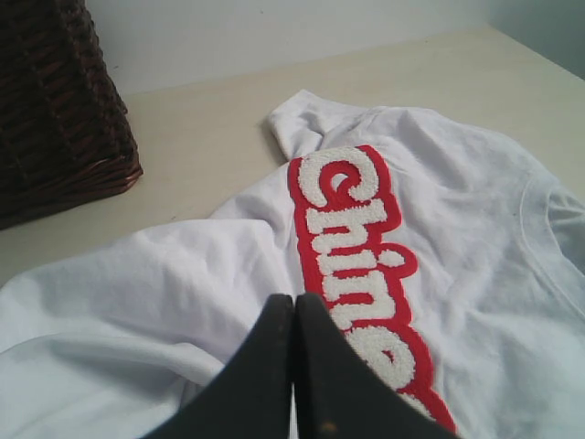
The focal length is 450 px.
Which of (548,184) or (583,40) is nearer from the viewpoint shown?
(548,184)

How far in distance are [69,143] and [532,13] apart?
0.679 m

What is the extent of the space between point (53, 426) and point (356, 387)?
264mm

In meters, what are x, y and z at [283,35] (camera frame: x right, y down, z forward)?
(-0.011, -0.236, 0.639)

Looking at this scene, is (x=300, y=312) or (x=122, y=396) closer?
(x=300, y=312)

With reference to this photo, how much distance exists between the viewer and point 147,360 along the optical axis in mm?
283

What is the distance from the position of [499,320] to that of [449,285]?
0.039 meters

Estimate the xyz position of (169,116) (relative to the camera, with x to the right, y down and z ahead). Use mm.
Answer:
(-157, -110, 583)

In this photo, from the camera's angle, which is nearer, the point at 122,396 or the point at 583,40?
the point at 122,396

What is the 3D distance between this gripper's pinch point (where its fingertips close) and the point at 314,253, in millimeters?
238

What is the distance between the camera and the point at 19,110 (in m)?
0.377

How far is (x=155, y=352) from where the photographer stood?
28.9 centimetres

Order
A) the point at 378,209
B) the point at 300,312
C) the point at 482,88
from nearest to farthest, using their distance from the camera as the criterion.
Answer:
the point at 300,312, the point at 378,209, the point at 482,88

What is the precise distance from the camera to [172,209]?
17.06 inches

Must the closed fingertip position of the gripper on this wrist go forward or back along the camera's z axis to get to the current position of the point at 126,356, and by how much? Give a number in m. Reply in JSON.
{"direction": "forward", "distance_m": 0.166}

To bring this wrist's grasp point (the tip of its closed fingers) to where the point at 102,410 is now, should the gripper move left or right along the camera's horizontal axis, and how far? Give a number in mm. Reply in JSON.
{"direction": "left", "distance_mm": 113}

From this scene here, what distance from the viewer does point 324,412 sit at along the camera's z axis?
67 mm

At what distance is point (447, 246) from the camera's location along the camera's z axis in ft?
1.153

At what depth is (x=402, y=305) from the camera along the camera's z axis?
1.030 feet

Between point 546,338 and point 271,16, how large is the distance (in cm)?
51.2

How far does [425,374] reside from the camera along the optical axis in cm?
27.6

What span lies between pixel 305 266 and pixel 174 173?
0.207 meters

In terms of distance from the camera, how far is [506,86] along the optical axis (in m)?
0.546

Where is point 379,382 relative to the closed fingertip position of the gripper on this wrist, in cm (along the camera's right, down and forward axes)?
(1.6, -0.1, -4.3)

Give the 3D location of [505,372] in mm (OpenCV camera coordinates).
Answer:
(128, 102, 271)

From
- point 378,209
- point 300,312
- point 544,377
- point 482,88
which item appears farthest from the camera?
point 482,88

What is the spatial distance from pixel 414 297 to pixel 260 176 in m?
0.206
